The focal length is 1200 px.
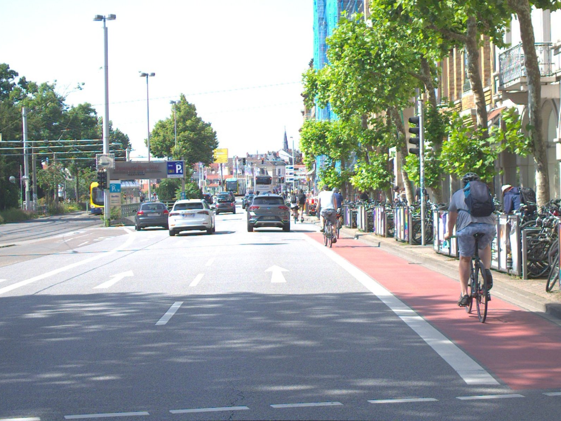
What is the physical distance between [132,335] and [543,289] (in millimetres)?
6547

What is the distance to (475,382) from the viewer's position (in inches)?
376

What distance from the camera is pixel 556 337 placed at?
12340 millimetres

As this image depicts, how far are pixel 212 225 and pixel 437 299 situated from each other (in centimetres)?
3204

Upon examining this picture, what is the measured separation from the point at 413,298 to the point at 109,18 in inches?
2336

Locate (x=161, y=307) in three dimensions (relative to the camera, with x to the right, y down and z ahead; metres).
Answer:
(-1.57, 1.27, 15.80)

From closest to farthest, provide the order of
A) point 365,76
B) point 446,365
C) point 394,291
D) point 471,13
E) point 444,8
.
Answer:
point 446,365 → point 394,291 → point 444,8 → point 471,13 → point 365,76

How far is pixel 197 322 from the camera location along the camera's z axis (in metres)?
13.8

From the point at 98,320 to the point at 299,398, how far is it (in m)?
6.17

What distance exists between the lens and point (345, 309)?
1512 cm

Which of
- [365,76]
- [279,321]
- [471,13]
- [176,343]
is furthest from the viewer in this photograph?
[365,76]

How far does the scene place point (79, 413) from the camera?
8.24 m

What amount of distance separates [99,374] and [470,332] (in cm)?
460

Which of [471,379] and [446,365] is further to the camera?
[446,365]

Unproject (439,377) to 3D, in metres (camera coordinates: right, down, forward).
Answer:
(1.31, 1.36, 9.87)

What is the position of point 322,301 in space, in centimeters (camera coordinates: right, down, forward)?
(56, 122, 1628)

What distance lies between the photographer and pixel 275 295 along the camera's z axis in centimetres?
1743

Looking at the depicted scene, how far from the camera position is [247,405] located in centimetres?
846

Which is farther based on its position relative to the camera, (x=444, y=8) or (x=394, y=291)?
(x=444, y=8)

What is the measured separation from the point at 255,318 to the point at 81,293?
564 centimetres

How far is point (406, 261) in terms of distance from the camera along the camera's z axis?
86.7ft

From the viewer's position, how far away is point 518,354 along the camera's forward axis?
1110 cm

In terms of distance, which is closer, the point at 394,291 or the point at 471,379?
the point at 471,379
